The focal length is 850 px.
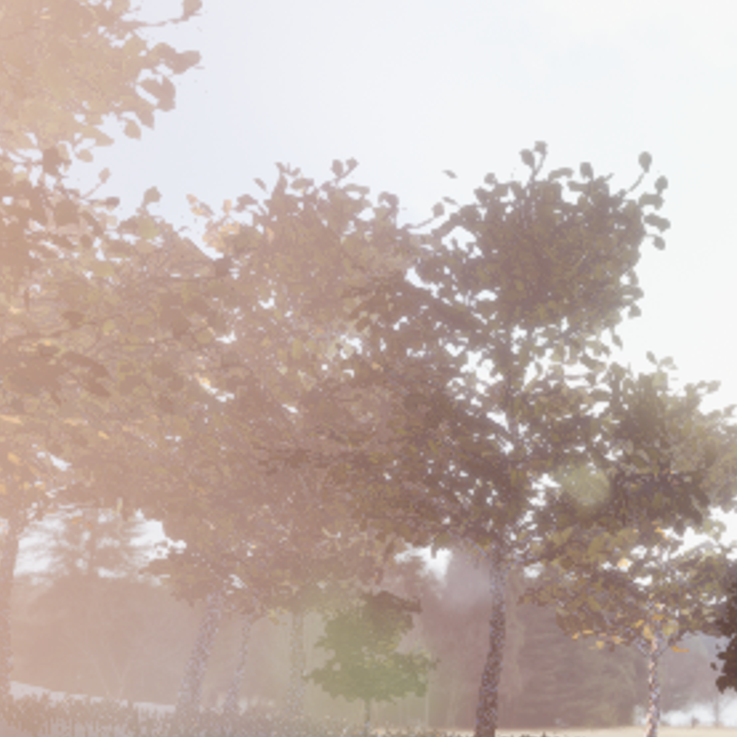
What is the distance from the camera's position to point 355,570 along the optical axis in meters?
58.1

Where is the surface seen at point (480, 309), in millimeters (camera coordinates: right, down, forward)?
(5283, -2419, 39309)

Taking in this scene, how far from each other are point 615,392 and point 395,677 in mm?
17594

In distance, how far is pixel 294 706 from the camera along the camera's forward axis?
2221 inches

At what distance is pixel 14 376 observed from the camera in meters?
31.1

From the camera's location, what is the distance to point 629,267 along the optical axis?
39.2m

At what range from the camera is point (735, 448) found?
45838 millimetres

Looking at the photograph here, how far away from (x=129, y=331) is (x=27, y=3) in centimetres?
1312

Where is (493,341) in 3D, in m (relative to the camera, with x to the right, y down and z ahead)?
(5.89, -1.02, 39.25)

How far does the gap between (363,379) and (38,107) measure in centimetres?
1764

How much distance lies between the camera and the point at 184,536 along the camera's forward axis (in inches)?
2276

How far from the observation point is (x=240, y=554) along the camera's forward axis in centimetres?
6060

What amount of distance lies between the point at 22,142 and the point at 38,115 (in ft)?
6.53

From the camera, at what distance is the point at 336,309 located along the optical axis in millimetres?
55386

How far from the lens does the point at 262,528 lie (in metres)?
57.9

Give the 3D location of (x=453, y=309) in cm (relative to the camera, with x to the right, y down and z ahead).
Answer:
(390, -228, 3761)

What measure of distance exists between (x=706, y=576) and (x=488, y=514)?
56.3 ft
